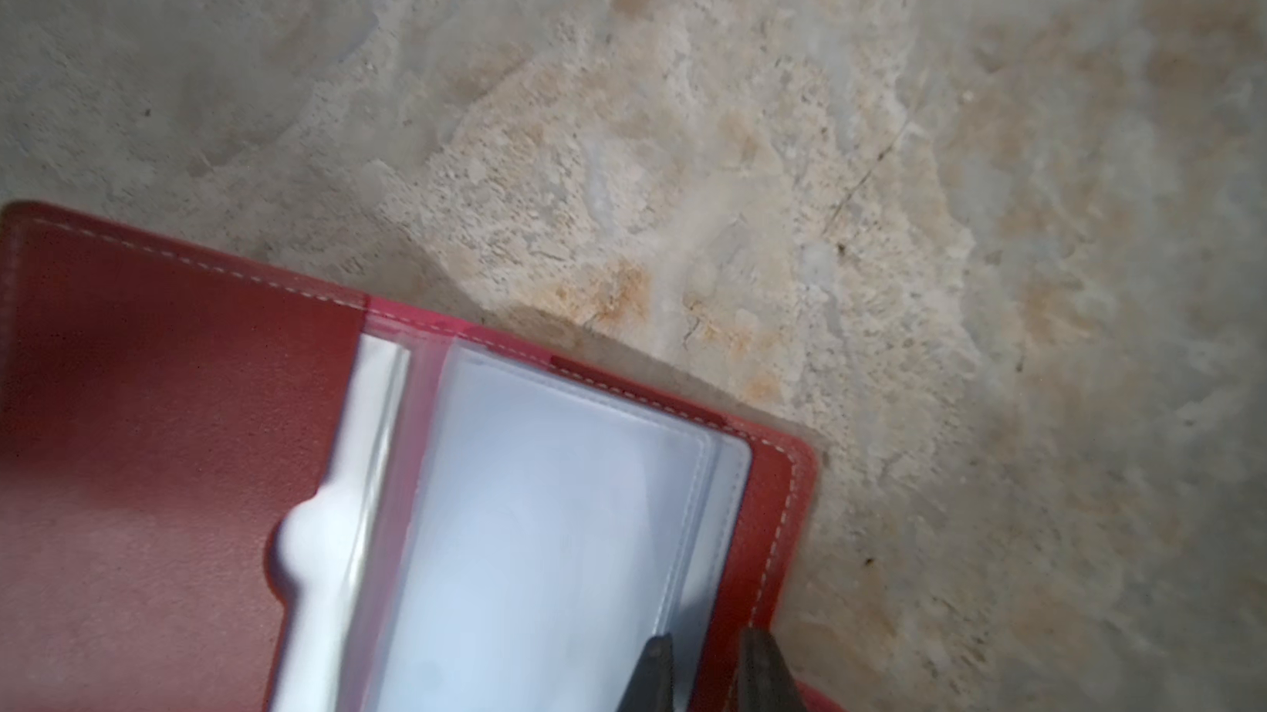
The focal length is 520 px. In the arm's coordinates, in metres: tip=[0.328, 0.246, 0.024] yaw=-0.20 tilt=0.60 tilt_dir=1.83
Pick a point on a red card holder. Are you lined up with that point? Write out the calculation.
Red card holder: at (174, 355)
Going straight down, the gripper lands at: (712, 645)
Gap right in the picture ≈ -0.107 m
Gap up in the picture ≈ 0.055 m
Picture right, in the arm's axes = (cos(yaw), sin(yaw)) = (cos(-0.20), sin(-0.20)) = (0.980, -0.199)
Picture up, in the arm's axes = (-sin(yaw), cos(yaw)) = (0.199, 0.980)
Move = gap right · picture right + gap up · picture up = -0.107 · (0.980, -0.199) + 0.055 · (0.199, 0.980) = (-0.094, 0.075) m
New position = tip + move = (0.328, 0.246) + (-0.094, 0.075) = (0.234, 0.321) m
Distance to move = √((-0.094)² + 0.075²) = 0.120 m
Lined up (within 0.02 m)? 0.120 ≥ 0.02, so no
